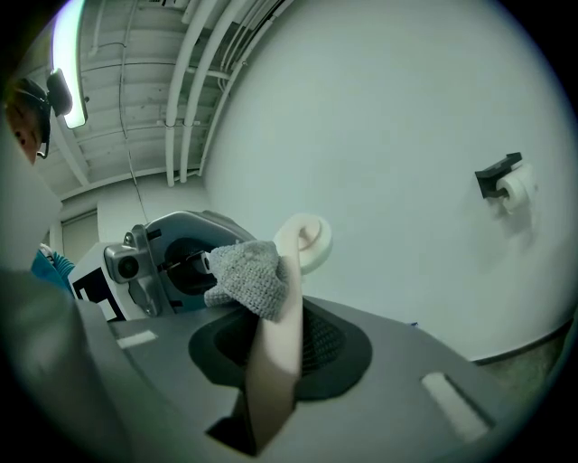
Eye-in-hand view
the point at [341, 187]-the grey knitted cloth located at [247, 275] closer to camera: The grey knitted cloth located at [247, 275]
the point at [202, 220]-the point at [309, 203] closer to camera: The point at [202, 220]
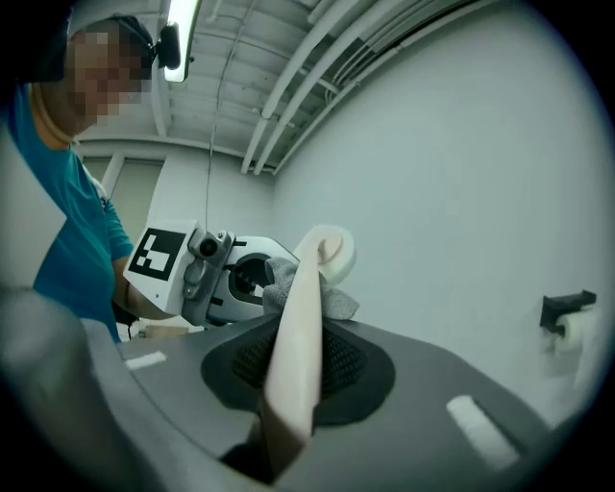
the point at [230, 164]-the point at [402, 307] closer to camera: The point at [402, 307]
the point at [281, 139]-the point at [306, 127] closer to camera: The point at [306, 127]
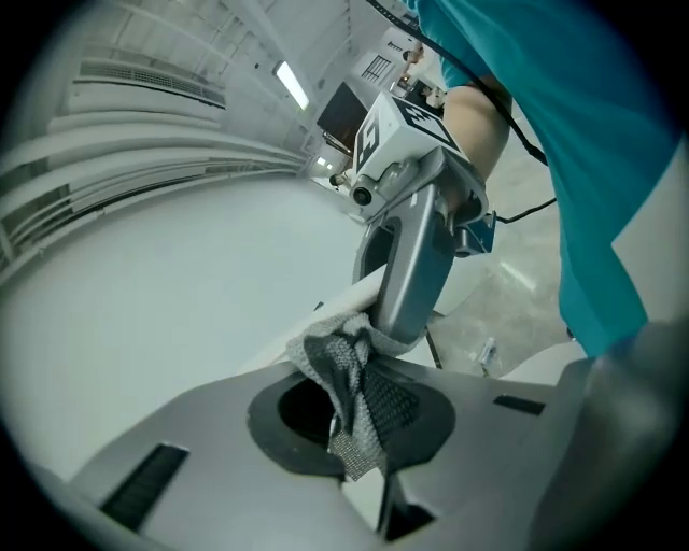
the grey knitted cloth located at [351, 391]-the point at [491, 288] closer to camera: The grey knitted cloth located at [351, 391]
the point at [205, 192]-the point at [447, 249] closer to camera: The point at [447, 249]
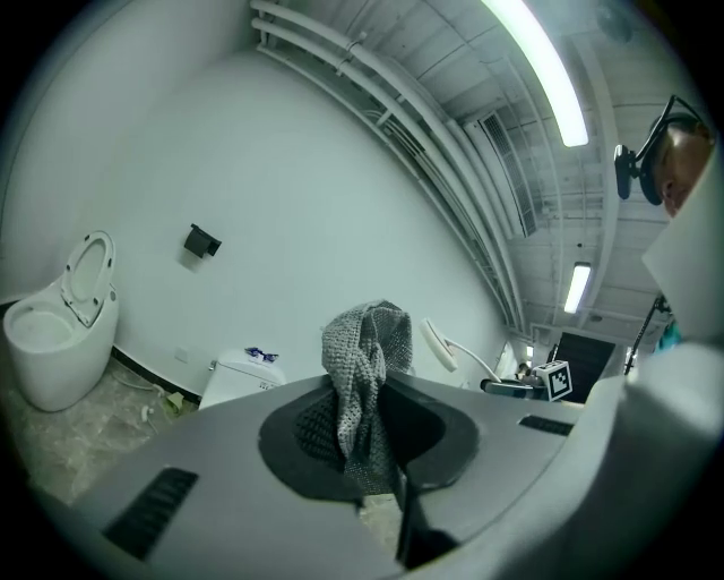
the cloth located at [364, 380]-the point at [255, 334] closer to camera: The cloth located at [364, 380]
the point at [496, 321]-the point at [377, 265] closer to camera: The point at [377, 265]
